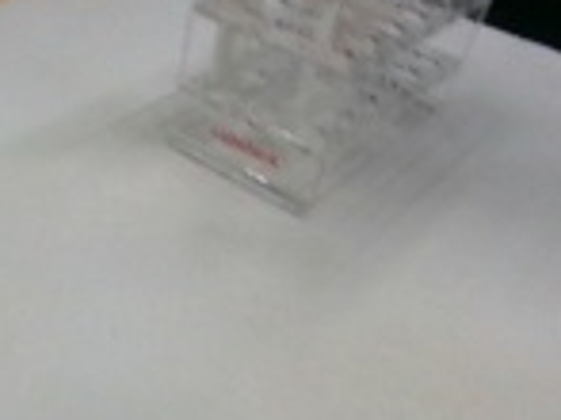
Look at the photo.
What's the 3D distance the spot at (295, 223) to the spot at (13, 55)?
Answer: Close to 7.5 in.
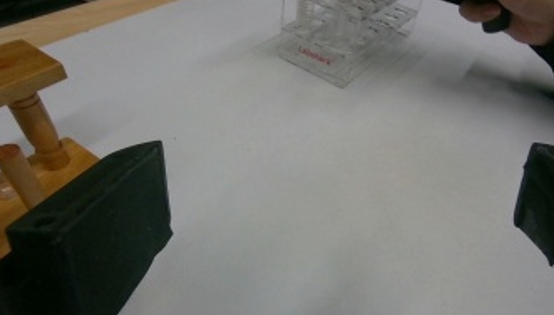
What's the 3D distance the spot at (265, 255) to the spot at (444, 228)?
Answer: Close to 4.7 in.
